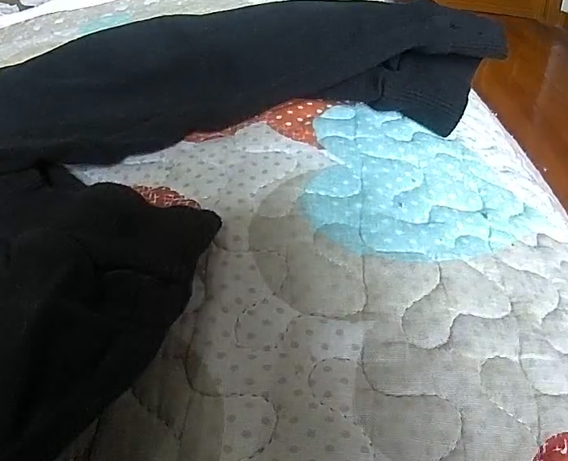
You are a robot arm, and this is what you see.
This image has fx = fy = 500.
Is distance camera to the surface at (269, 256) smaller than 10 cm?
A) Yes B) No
B
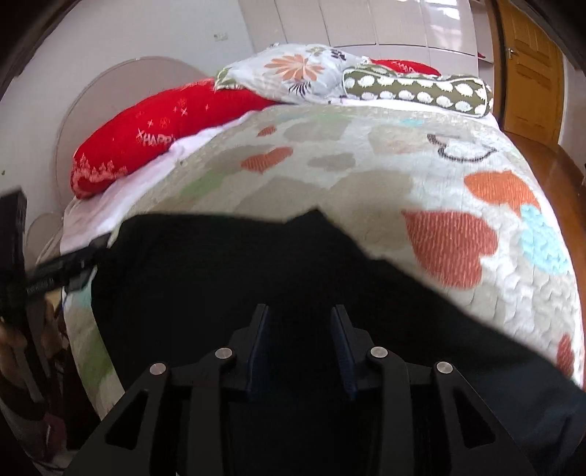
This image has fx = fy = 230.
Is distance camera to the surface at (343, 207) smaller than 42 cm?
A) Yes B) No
A
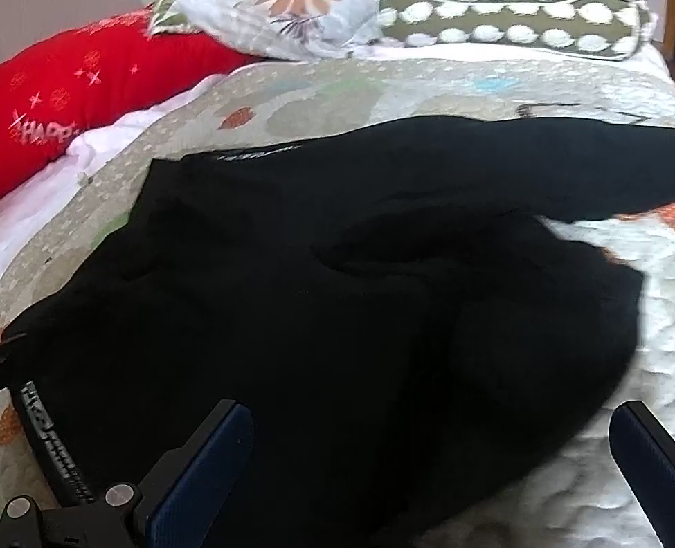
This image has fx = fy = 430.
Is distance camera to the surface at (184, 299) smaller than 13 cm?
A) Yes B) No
B
